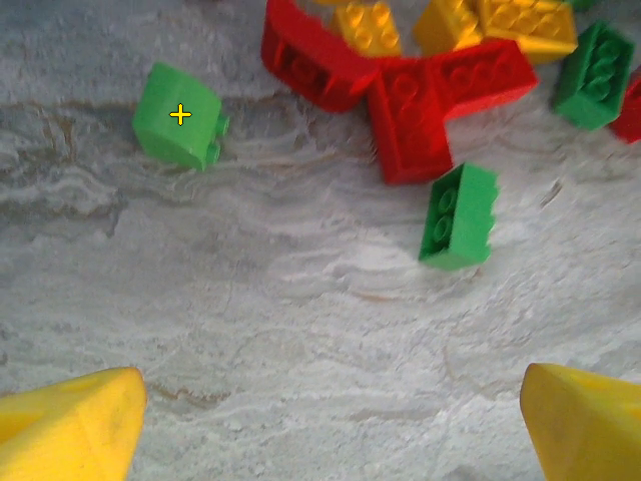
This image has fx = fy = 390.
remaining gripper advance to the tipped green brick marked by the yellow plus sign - 4.1 in
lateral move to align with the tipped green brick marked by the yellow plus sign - 2.5 in left
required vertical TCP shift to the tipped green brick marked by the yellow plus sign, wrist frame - 1.9 in up
